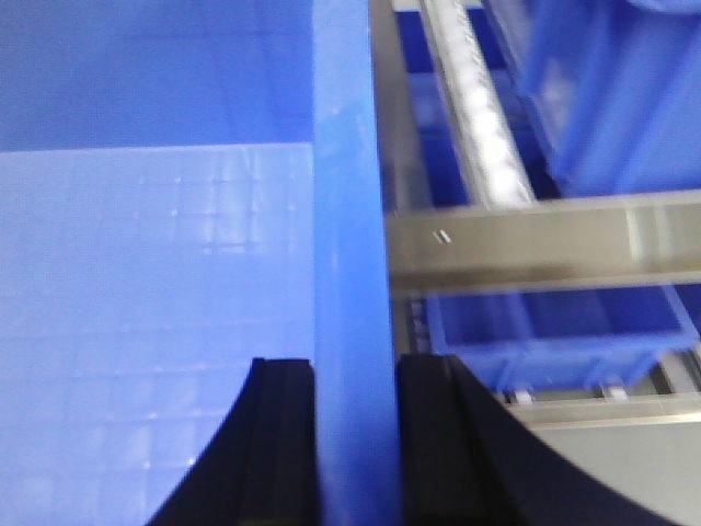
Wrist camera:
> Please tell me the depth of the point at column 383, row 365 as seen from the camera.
It's 10.9 cm away.
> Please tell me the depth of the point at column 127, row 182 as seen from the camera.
It's 31.1 cm away.
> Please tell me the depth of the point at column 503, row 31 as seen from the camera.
It's 51.6 cm away.
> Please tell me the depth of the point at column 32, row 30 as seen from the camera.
It's 24.4 cm away.
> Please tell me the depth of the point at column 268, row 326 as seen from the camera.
It's 27.6 cm away.
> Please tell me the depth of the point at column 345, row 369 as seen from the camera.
It's 10.7 cm away.
